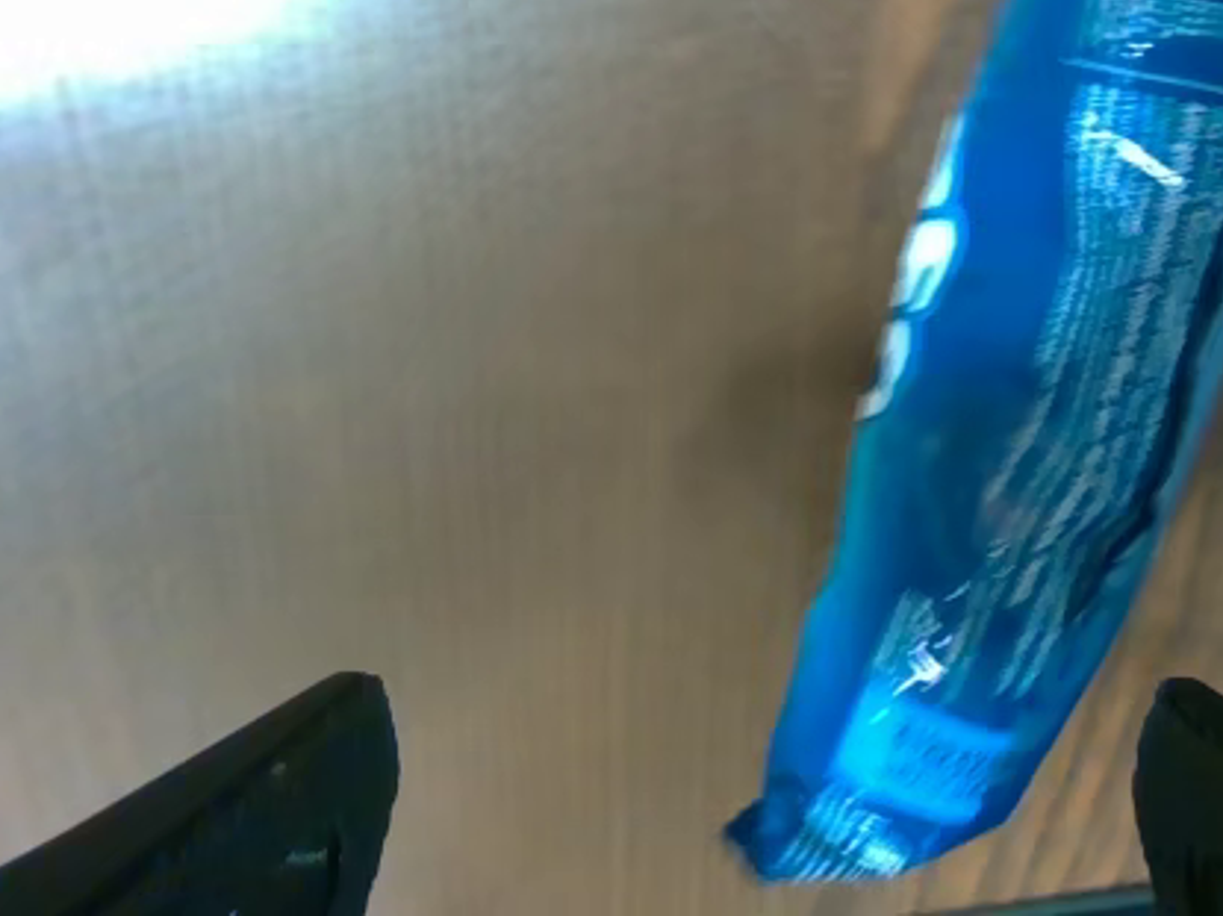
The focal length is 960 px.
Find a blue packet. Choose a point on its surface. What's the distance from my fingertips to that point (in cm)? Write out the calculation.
Where the fingertips would meet: pixel (748, 726), depth ≈ 9.5 cm
Blue packet: pixel (1136, 122), depth ≈ 11.3 cm
Forward = object depth − fingertip depth = 11.3 − 9.5 = 1.8 cm
Right of the fingertips ≈ 4.6 cm
Down from the fingertips ≈ -6.5 cm
Distance = √(forward² + right² + down²) = √(1.8² + 4.6² + (-6.5)²) = 8.2 cm
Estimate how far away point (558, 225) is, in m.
0.149
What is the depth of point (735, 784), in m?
0.201
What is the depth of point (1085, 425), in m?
0.126
